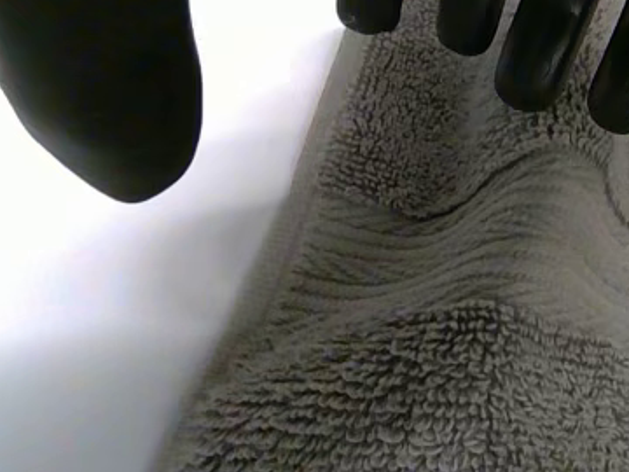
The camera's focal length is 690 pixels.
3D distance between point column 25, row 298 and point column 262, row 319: 1.9 in
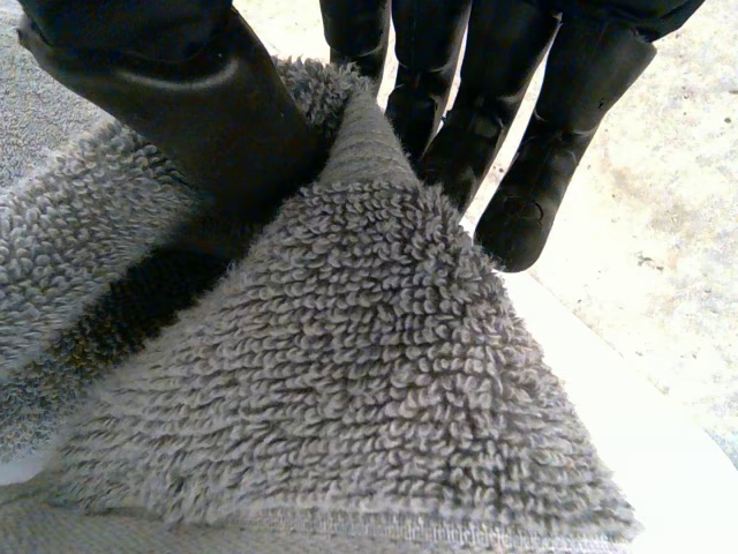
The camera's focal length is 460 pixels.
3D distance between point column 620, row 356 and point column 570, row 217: 7.4 in
